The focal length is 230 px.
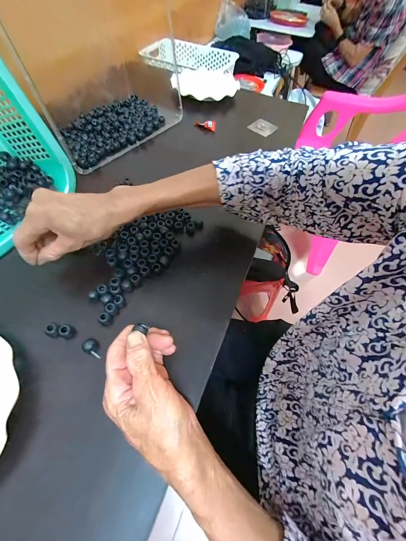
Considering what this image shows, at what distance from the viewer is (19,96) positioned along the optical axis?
0.296 metres

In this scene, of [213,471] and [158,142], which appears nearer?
[213,471]

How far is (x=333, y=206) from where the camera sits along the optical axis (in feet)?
0.889

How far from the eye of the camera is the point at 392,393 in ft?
0.606

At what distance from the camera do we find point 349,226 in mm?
275

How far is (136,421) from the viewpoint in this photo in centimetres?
19.7

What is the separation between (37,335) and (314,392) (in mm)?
396

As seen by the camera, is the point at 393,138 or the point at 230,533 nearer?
the point at 230,533

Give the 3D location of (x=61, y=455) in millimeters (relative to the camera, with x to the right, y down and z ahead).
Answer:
(-332, 431, 579)

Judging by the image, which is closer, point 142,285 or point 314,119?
point 142,285

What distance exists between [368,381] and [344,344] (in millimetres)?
40

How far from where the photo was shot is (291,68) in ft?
3.496

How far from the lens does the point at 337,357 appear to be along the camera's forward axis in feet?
0.865

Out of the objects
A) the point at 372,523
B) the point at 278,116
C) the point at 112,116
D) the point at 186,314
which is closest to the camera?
the point at 372,523

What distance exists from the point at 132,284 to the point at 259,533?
0.899ft

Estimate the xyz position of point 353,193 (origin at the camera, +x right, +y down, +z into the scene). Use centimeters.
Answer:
(15.3, -7.9, 23.0)

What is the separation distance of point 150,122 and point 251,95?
0.346 metres

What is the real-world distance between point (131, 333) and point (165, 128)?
493 mm

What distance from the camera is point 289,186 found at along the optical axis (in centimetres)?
28.5

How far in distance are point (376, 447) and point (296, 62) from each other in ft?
5.289

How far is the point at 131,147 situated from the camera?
0.481 metres

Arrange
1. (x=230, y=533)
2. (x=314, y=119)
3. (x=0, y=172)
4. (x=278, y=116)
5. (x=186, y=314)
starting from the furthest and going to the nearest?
(x=314, y=119)
(x=278, y=116)
(x=0, y=172)
(x=186, y=314)
(x=230, y=533)

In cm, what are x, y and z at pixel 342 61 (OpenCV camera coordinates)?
(84.8, -127.2, 132.5)
